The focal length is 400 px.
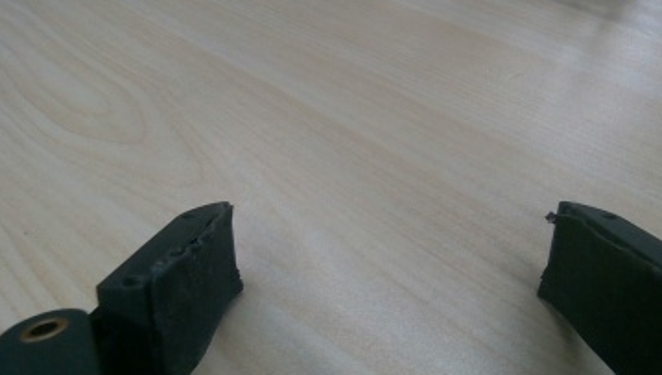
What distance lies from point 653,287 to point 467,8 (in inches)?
6.34

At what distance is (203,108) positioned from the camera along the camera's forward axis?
148 millimetres

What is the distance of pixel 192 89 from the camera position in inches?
6.11

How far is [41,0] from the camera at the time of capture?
20.3 cm

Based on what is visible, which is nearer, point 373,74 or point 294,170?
point 294,170

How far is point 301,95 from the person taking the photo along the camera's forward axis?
151 mm

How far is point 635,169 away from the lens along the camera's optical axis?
0.123 meters

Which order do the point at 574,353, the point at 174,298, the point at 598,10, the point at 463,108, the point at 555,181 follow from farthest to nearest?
the point at 598,10 > the point at 463,108 > the point at 555,181 > the point at 574,353 > the point at 174,298

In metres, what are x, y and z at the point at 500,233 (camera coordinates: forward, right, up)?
(0.111, 0.048, -0.013)

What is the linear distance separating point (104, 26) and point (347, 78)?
0.116m

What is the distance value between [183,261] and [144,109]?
0.100 m

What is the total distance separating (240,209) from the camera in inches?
4.71

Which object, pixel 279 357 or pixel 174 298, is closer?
pixel 174 298

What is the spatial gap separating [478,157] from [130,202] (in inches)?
4.31

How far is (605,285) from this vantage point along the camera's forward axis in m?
0.069

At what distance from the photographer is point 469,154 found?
129mm

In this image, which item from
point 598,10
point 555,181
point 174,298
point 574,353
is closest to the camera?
point 174,298

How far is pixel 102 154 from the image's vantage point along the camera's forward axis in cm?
13.6

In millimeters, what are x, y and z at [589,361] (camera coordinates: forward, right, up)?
(88, 60, -40)

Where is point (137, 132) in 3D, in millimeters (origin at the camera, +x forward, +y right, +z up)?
(142, -67, 19)

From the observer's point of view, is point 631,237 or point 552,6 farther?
point 552,6

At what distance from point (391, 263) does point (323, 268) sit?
0.018 metres

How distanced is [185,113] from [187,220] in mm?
77
